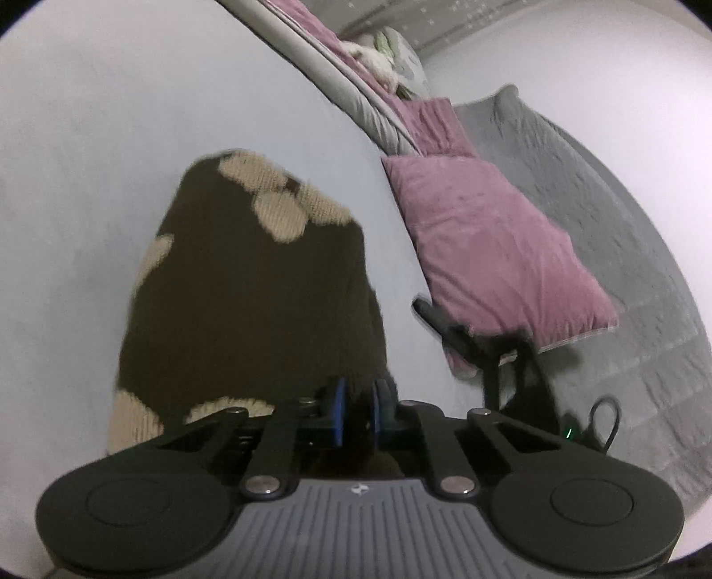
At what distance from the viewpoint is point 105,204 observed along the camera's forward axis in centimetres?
18.2

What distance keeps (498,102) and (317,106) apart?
1039 mm

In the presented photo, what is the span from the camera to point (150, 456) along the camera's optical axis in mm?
62

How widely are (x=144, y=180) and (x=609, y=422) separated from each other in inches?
34.68

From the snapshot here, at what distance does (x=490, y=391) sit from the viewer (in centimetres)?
19.8

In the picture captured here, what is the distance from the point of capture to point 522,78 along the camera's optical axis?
131.9 centimetres

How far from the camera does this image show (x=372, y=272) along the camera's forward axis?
19.62 inches

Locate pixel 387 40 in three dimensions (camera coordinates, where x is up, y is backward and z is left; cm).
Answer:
(159.8, -149.0, -17.4)

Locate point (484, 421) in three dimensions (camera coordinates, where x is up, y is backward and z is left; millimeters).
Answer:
(-32, -86, -36)

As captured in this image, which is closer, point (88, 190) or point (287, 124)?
point (88, 190)

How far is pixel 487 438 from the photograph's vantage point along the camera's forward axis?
77mm

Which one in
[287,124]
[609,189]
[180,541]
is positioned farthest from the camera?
[609,189]

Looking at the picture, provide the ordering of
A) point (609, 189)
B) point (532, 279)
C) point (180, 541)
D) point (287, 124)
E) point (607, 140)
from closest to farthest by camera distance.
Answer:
point (180, 541)
point (287, 124)
point (532, 279)
point (609, 189)
point (607, 140)

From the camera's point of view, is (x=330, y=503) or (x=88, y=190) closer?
(x=330, y=503)

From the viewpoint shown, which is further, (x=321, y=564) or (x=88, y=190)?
(x=88, y=190)

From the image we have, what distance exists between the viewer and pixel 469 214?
0.676 metres

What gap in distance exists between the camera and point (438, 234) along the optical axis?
26.70 inches

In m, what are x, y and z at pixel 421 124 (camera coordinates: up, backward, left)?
(0.729, -1.154, -0.252)

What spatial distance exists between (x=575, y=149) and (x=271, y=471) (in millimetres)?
1360

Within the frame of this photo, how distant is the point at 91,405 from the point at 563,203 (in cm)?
115.3

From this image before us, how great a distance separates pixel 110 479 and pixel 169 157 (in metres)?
0.298

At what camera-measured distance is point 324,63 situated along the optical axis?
0.682m

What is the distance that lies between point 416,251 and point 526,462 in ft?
2.184
